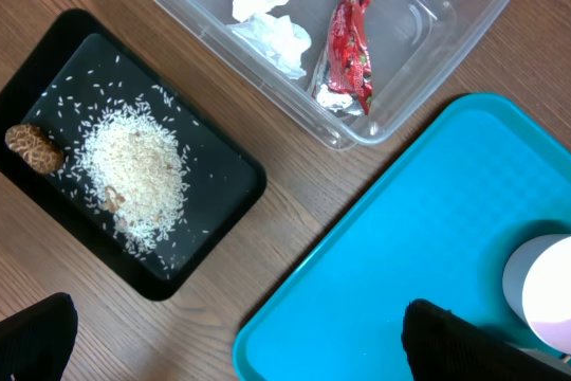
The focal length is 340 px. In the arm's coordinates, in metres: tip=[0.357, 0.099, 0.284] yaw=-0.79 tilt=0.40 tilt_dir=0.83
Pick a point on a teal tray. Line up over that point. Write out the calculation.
Teal tray: pixel (476, 192)
Where the gripper would land: (247, 207)
Gap right in the image ≈ 0.250 m
Gap up in the image ≈ 0.018 m
Image right, in the arm's axes = (cos(yaw), sin(yaw)) = (cos(-0.79), sin(-0.79)) = (0.704, -0.710)
Image up, in the arm's axes = (-sin(yaw), cos(yaw)) = (0.710, 0.704)
Move = gap right * image right + gap up * image up = 0.250 * (0.704, -0.710) + 0.018 * (0.710, 0.704) = (0.189, -0.165) m
Goal = tip + move = (0.357, 0.099) + (0.189, -0.165) = (0.546, -0.066) m
Length of the move = sqrt(0.189^2 + (-0.165)^2) = 0.251 m
Lined up before the move (within 0.02 m)? 0.251 >= 0.02, so no
